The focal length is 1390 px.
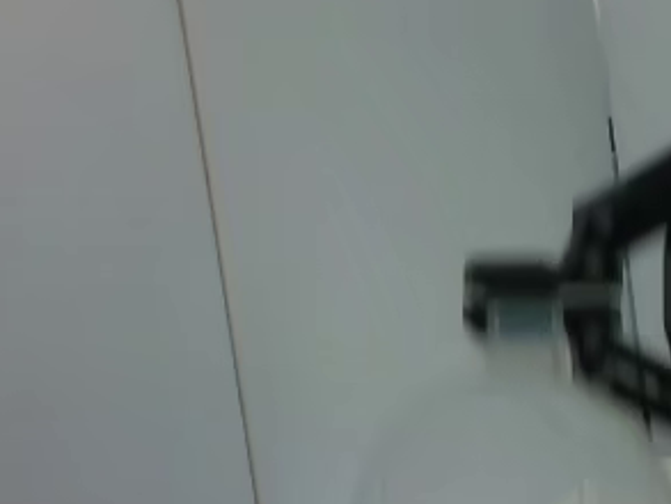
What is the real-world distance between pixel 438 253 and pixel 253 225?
14.9 centimetres

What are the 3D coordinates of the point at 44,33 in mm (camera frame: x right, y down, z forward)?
(-112, -84, 539)

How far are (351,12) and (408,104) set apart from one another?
0.061 meters

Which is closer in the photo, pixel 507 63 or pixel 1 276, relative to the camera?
pixel 1 276

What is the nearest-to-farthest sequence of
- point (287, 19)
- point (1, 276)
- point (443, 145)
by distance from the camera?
point (1, 276) < point (287, 19) < point (443, 145)

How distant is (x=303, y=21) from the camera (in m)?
0.665

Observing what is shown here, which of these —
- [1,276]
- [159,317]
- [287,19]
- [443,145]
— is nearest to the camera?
[1,276]

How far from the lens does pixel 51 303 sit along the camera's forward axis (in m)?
0.533

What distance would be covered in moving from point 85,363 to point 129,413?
0.031 metres

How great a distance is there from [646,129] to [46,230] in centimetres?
47.3

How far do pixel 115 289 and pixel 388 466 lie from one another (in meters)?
0.199

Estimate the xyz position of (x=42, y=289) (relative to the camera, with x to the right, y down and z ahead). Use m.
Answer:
(-0.112, 0.014, 0.531)

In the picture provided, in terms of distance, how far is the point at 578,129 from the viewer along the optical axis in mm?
870

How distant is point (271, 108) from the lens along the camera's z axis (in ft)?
2.113

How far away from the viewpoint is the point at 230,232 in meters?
0.618

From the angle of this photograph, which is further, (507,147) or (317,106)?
(507,147)

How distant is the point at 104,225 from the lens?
0.558m

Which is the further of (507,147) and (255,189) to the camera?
(507,147)

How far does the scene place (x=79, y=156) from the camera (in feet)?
1.800

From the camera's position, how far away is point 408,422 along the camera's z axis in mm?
706

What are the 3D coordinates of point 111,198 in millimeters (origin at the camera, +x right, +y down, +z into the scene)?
(-90, -22, 561)

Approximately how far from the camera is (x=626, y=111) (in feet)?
2.937

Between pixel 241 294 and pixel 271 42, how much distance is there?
0.390 ft
